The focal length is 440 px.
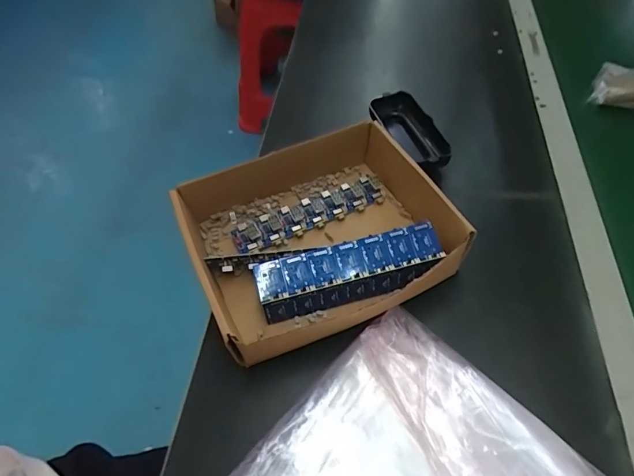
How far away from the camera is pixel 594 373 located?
0.317m

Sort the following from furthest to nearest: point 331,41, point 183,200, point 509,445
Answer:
point 331,41 → point 183,200 → point 509,445

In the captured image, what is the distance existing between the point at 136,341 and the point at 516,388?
2.201m

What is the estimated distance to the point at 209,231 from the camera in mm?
405

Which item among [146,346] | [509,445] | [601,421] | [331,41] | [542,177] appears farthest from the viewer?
[146,346]

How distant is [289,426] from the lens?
29.8 centimetres

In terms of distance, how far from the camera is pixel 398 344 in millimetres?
319

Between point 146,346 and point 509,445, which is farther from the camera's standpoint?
point 146,346

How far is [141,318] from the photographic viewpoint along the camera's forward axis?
7.092ft

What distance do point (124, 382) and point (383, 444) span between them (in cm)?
226.6

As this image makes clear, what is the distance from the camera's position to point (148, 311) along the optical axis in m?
2.162

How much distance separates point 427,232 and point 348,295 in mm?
82

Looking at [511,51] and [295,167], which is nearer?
[295,167]

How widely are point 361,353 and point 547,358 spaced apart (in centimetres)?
14.1

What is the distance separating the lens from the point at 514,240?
0.390 meters

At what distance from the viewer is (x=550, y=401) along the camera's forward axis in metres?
0.311

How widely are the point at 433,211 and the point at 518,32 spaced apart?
395mm

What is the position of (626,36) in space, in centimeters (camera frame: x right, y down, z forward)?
(67.3, -43.8, 94.9)

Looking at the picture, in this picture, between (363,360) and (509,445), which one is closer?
(509,445)

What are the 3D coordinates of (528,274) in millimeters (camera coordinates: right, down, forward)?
(181, 31, 373)

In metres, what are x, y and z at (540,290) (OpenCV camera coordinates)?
(0.186, 0.043, 0.363)

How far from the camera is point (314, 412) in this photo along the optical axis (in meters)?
0.303

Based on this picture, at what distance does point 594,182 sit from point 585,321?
16.3 cm
